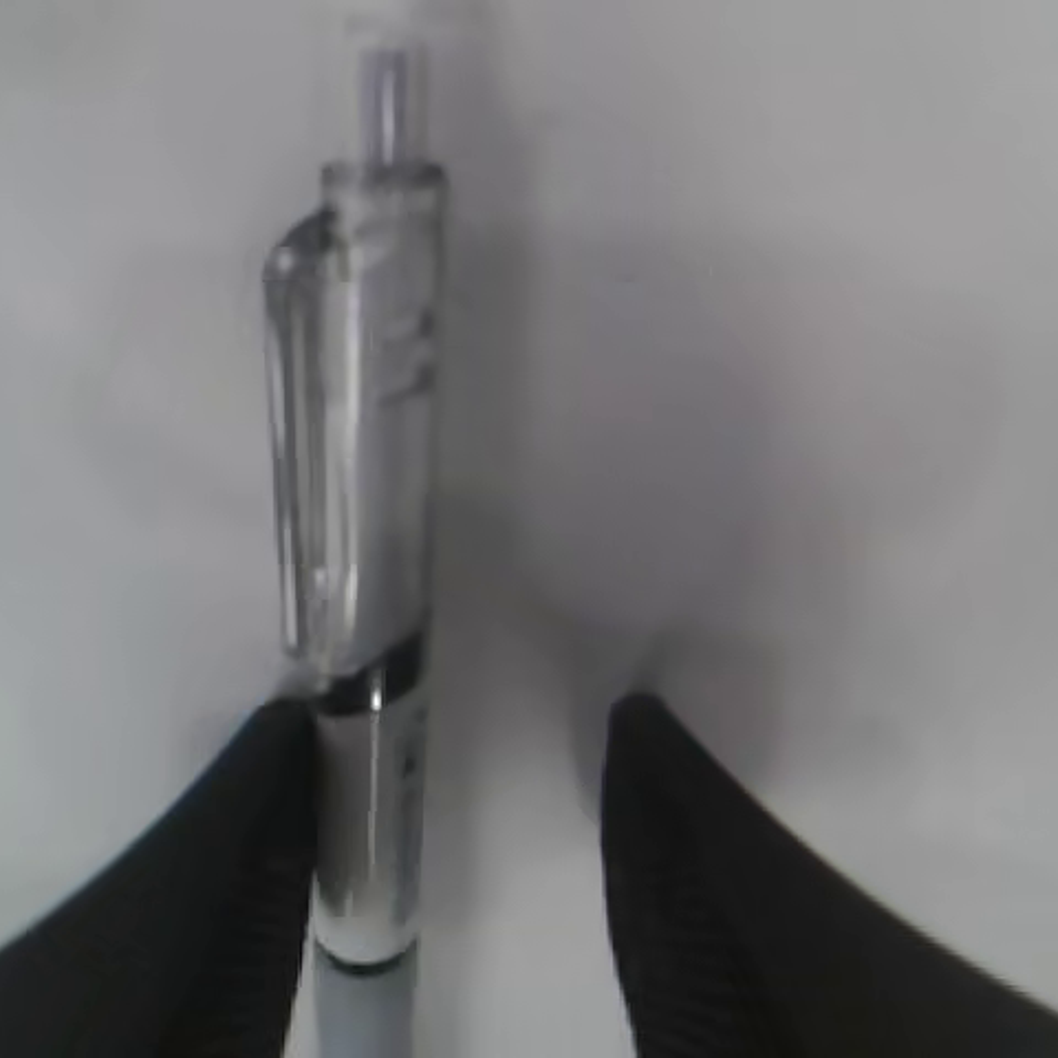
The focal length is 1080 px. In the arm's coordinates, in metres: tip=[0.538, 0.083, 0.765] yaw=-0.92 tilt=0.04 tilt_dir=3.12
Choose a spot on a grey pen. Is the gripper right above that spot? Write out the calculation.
Grey pen: pixel (355, 274)
Going straight down, the gripper lands at: (462, 778)
Offset right in the image ≈ -0.011 m
Offset up in the image ≈ 0.057 m
Image right, in the arm's axes = (cos(yaw), sin(yaw)) = (cos(-0.92), sin(-0.92)) = (0.606, -0.796)
Image up, in the arm's axes = (-sin(yaw), cos(yaw)) = (0.796, 0.606)
Move = offset right × image right + offset up × image up = -0.011 × (0.606, -0.796) + 0.057 × (0.796, 0.606) = (0.039, 0.043) m
Goal = tip + move = (0.538, 0.083) + (0.039, 0.043) = (0.577, 0.126) m
Distance to move = √(0.039² + 0.043²) = 0.058 m
Lined up (within 0.02 m)? 0.058 ≥ 0.02, so no
